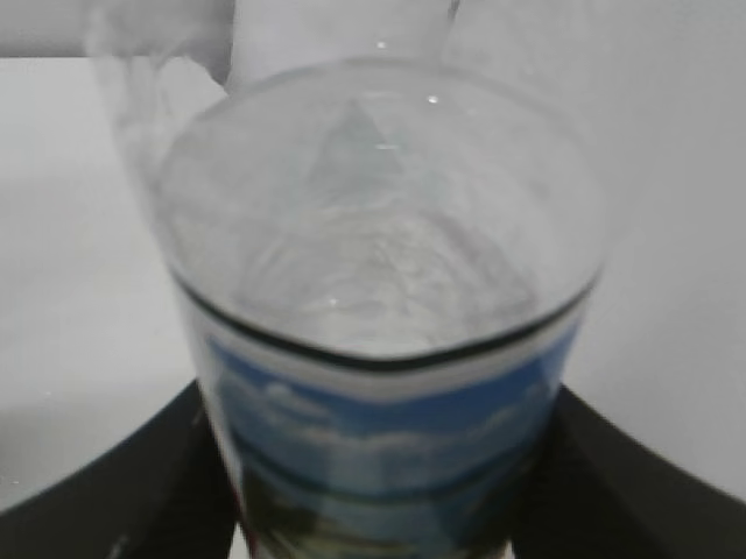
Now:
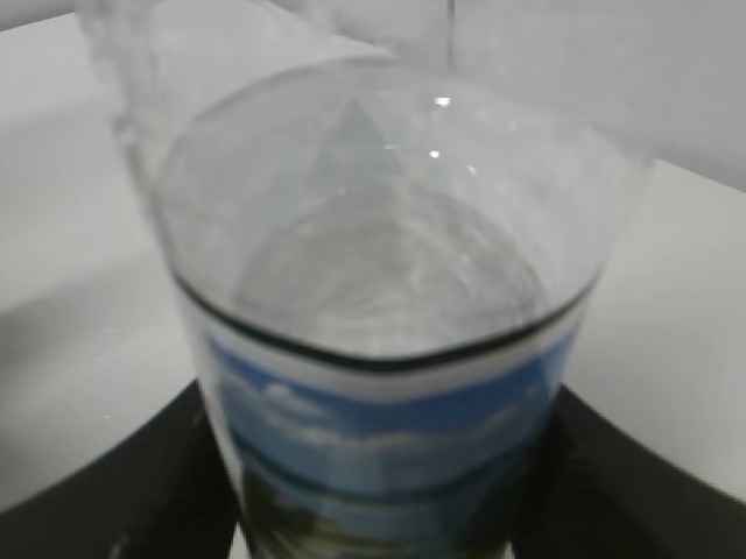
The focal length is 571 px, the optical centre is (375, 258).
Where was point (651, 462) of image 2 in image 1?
on the gripper
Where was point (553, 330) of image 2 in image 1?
moved
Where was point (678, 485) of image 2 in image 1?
on the gripper
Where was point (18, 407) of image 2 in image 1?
out of view
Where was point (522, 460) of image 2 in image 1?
on the gripper
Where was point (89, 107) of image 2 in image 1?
[34, 197]
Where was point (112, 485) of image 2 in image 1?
on the gripper
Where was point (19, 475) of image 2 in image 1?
out of view
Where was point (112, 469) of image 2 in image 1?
on the gripper
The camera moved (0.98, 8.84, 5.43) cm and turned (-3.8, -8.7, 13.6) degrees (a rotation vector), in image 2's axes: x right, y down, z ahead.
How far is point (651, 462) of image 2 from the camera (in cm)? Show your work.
Same point in image 1: it moves with the camera, so can't triangulate
Estimated depth ≈ 7.5 cm
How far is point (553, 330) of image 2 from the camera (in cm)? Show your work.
Same point in image 1: it moved, so can't triangulate
Estimated depth ≈ 22.6 cm
